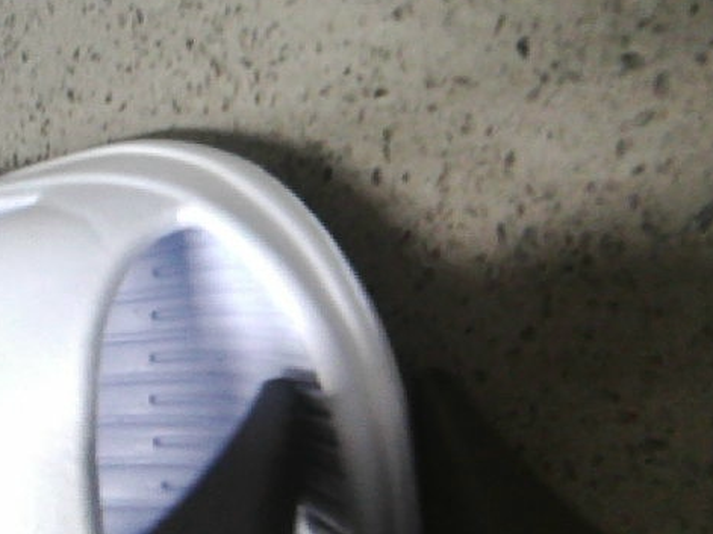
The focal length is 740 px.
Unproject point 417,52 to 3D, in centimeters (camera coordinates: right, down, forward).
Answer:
(1.1, -3.7, 12.7)

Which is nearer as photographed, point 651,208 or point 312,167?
point 651,208

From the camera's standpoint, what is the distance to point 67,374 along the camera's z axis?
0.458ft

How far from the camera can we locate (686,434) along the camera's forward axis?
0.363ft

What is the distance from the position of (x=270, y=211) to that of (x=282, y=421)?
0.121ft

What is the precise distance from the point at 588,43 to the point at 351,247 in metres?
0.053

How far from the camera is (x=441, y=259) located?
12.8 cm

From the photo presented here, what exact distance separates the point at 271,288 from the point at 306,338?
0.035ft

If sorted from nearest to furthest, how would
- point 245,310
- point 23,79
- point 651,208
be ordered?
point 651,208 < point 245,310 < point 23,79

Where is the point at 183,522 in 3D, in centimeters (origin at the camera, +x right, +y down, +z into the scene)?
(-1.9, 2.7, 8.2)

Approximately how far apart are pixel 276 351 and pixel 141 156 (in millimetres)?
49

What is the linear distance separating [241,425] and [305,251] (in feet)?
0.107

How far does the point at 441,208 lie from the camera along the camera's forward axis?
0.127m

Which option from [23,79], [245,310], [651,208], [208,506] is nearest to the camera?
[208,506]

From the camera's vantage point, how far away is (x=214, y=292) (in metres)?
0.137

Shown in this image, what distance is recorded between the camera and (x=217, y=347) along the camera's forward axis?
13.9 cm

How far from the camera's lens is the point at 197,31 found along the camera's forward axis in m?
0.151

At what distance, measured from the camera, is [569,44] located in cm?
11.4

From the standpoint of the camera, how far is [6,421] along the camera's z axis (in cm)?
14.5

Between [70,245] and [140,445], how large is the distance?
0.042m

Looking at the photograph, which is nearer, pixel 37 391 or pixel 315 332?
pixel 315 332

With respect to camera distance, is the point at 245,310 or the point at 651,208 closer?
the point at 651,208

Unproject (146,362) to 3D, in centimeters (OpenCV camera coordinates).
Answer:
(-4.2, 1.9, 14.8)
